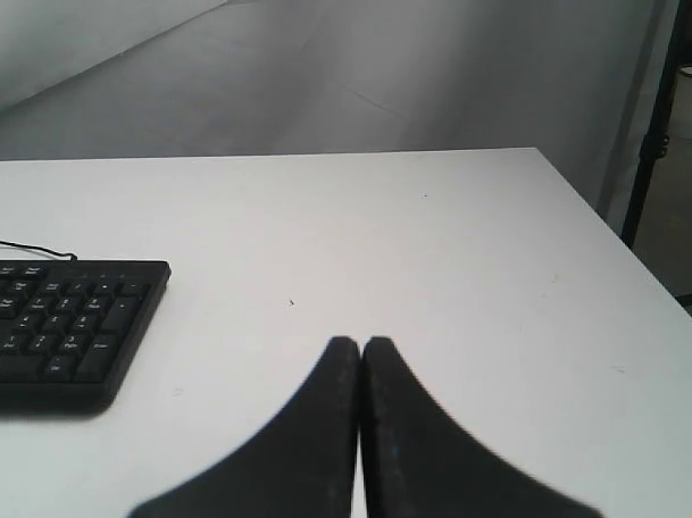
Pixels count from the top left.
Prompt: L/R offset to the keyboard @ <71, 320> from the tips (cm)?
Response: left 19.1

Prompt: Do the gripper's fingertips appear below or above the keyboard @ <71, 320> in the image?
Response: below

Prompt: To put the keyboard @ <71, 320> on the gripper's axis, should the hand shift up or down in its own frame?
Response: down

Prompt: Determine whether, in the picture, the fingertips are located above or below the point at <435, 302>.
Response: below

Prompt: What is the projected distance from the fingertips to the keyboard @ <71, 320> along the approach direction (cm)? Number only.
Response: 24.5

